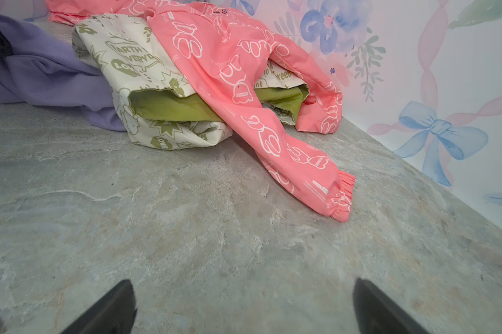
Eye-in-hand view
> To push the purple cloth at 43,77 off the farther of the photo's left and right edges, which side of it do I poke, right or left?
left
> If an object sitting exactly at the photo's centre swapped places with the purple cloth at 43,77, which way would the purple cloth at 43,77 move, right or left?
right
